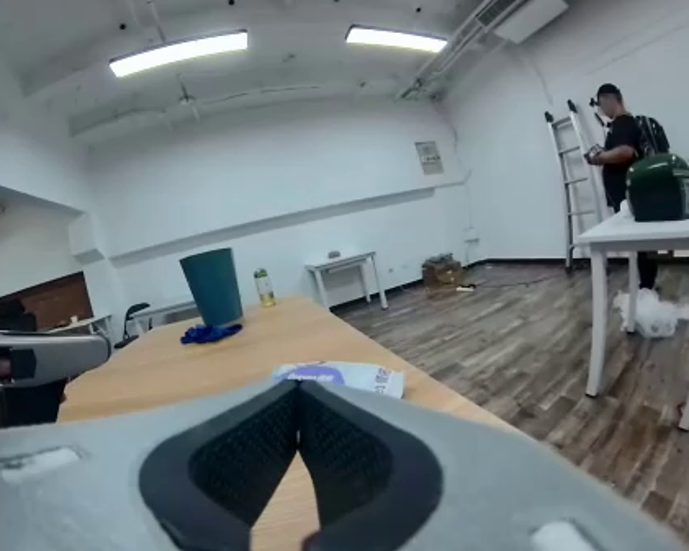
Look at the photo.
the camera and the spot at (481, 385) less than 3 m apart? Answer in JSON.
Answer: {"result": true}
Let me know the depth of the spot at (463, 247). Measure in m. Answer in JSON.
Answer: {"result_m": 4.04}
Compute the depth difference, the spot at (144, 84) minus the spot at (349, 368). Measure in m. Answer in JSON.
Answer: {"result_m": 1.40}
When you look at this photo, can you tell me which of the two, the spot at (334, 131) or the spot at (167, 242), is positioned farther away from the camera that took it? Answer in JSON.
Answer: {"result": "spot at (334, 131)"}
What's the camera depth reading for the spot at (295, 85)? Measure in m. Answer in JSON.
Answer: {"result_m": 2.58}
